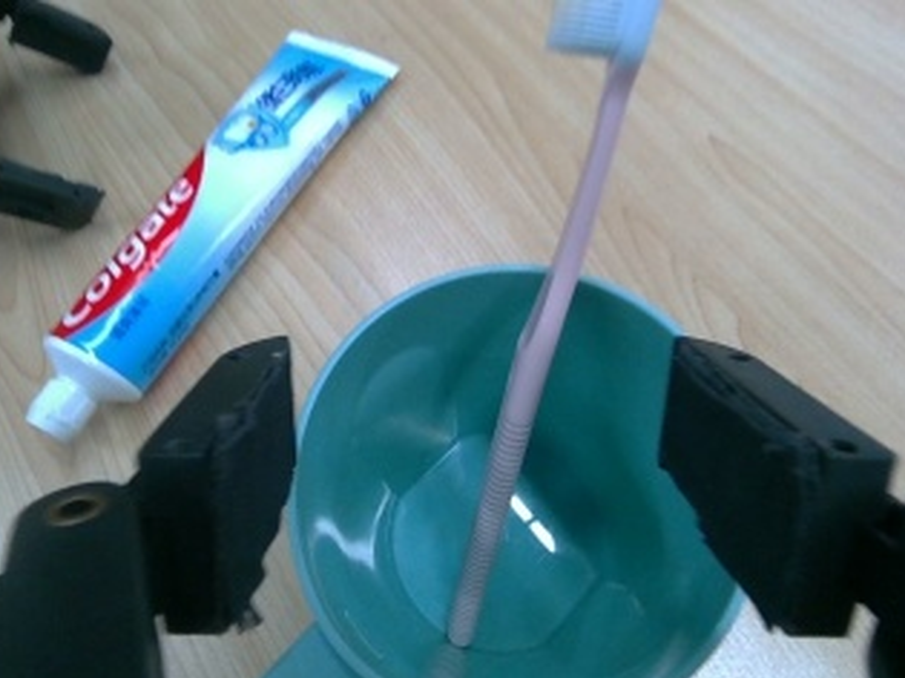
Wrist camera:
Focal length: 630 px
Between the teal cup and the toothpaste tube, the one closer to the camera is the teal cup.
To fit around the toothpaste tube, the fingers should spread 38 mm.
